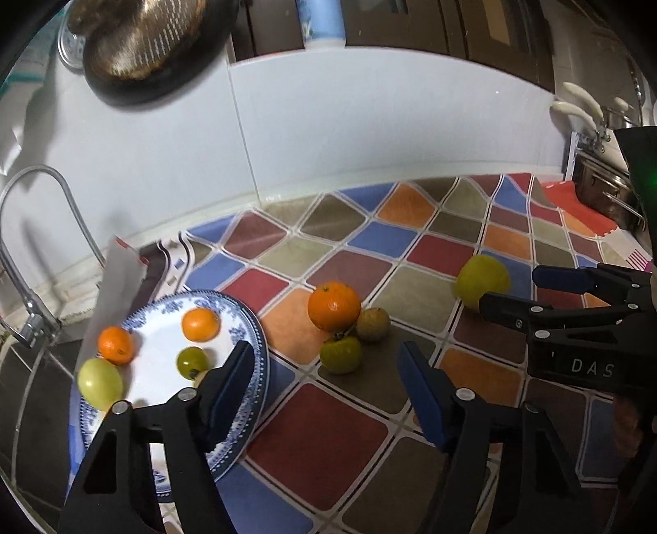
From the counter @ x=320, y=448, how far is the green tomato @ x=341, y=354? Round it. 6 centimetres
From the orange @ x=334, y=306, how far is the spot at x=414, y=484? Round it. 14 centimetres
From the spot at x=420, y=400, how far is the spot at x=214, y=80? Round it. 37 centimetres
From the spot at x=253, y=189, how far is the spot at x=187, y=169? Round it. 10 centimetres
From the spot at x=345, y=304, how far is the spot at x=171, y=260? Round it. 29 centimetres
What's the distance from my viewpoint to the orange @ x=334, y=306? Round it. 19 centimetres
